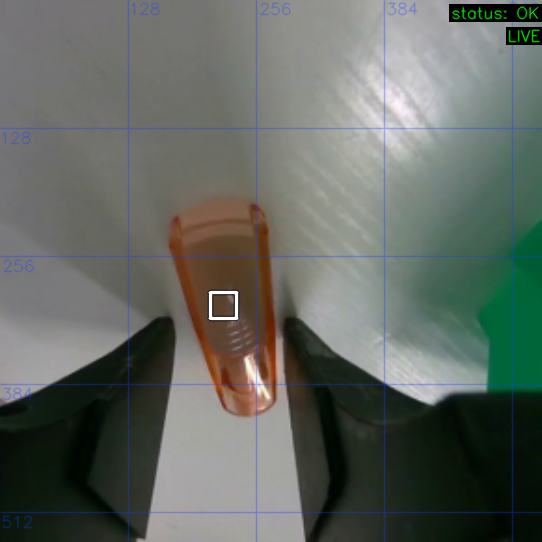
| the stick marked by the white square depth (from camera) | 0.13 metres. |
